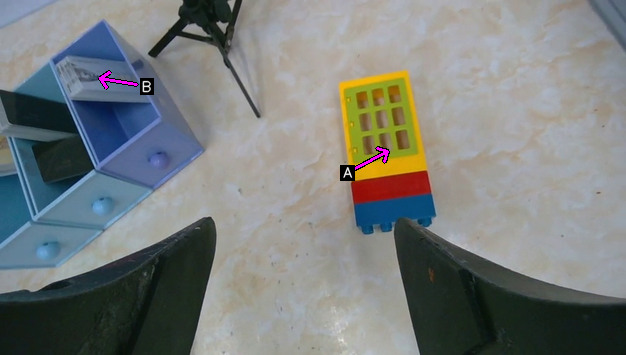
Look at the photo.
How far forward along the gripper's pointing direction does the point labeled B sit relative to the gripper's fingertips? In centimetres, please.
The point labeled B: 22.6 cm.
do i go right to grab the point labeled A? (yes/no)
yes
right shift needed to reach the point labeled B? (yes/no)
no
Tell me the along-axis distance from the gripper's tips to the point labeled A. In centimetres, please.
That'd be 11.6 cm.
